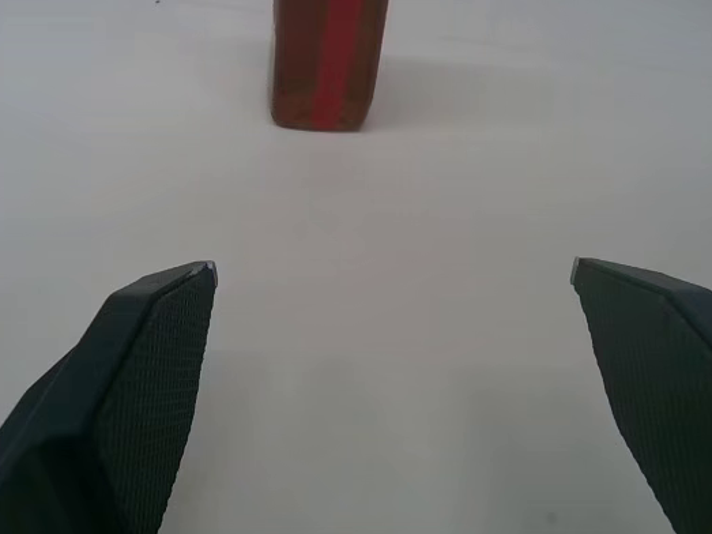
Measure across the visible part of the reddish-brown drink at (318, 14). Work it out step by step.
Real size ≈ 4.2 cm
Endpoints: (274, 12), (385, 18)
Size in pixels = sqrt((385 - 274)^2 + (18 - 12)^2) = 111 px
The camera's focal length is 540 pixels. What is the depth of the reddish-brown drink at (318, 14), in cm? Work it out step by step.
Depth = focal length * real size / size in pixels = 540 * 4.2 / 111 = 20.4 cm
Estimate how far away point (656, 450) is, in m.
0.076
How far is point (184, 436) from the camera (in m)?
0.082
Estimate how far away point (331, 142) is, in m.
0.223
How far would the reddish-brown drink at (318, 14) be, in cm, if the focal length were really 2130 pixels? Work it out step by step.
Depth = focal length * real size / size in pixels = 2130 * 4.2 / 111 = 80.6 cm
